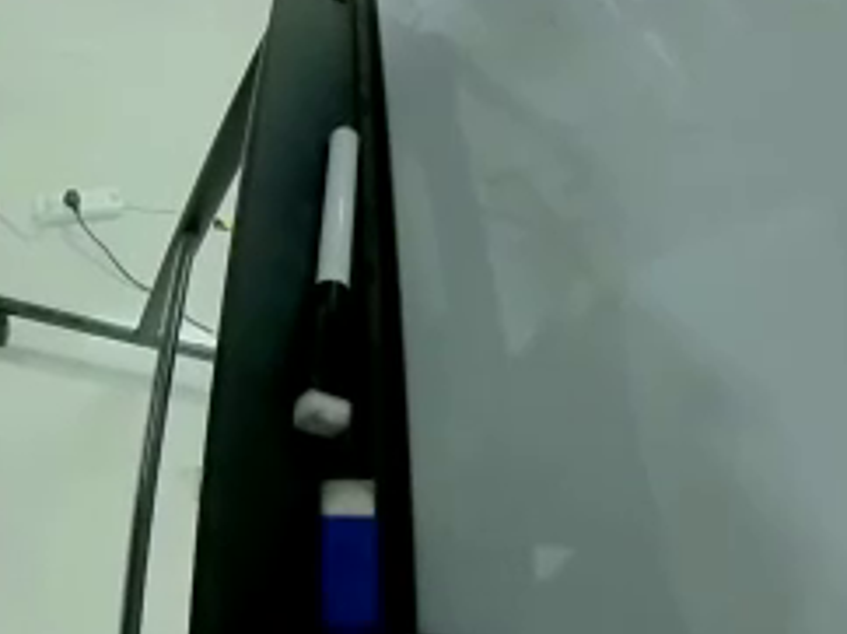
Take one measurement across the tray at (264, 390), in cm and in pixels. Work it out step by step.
Physical size ≈ 2.5 cm
Opposite edges: (221, 302), (311, 311)
Size in the image = √((311 − 221)² + (311 − 302)²) = 90 px
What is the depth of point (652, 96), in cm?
8.4
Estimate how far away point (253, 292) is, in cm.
13.9
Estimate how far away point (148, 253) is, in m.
1.06
